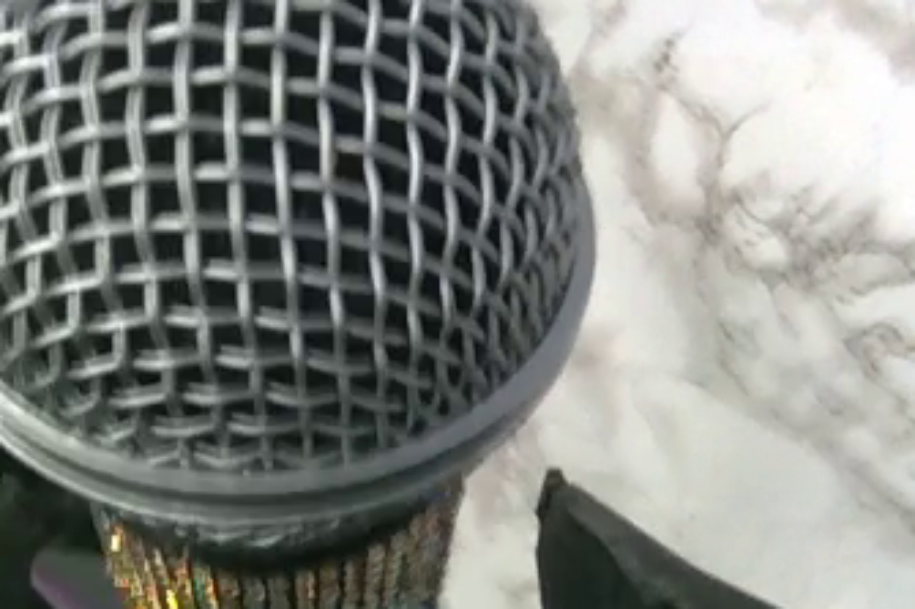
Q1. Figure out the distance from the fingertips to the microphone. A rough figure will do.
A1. Looks like 8 centimeters.

